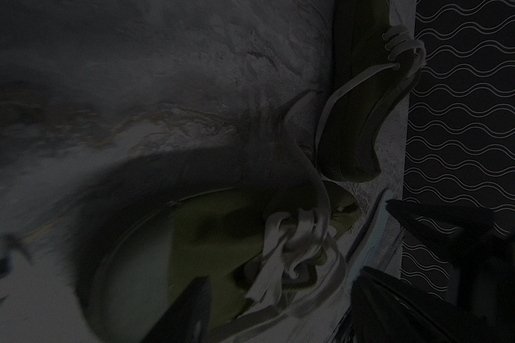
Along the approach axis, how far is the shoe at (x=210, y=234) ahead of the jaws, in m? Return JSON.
{"value_m": 0.059}
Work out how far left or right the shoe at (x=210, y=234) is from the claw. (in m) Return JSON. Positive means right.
{"right_m": -0.047}
